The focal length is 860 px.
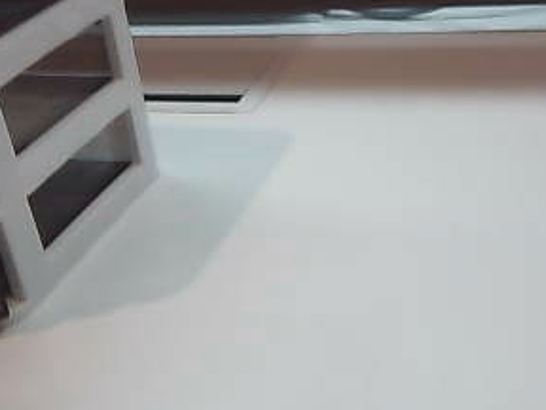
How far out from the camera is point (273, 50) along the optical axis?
2.228 ft

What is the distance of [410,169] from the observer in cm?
48.6

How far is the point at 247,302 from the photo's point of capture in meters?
0.387

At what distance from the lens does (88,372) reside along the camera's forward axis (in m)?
0.353

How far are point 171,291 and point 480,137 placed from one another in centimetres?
21.9

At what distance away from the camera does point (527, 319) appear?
14.08 inches

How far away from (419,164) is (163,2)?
30.1 cm

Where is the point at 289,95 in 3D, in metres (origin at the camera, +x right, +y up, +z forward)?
(0.011, 0.074, 0.595)

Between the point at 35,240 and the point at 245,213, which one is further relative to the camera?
the point at 245,213

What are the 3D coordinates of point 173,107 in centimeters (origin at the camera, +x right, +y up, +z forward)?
(-6.8, 6.6, 59.5)

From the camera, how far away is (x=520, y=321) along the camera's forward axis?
0.358 m

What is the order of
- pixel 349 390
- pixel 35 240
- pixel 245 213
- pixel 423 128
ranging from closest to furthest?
pixel 349 390, pixel 35 240, pixel 245 213, pixel 423 128

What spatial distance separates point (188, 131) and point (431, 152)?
157 mm

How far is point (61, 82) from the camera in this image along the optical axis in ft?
1.370

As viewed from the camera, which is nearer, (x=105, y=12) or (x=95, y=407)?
(x=95, y=407)

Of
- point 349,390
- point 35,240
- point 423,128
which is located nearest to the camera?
point 349,390

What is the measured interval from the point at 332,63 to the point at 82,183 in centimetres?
26.5

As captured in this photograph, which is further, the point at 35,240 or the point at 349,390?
the point at 35,240

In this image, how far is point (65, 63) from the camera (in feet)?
1.379

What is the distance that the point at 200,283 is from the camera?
404 mm

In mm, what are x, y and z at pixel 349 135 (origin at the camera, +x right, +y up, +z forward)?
(47, 42, 531)

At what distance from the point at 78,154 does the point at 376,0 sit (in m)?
0.306

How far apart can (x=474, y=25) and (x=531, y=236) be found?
314 millimetres
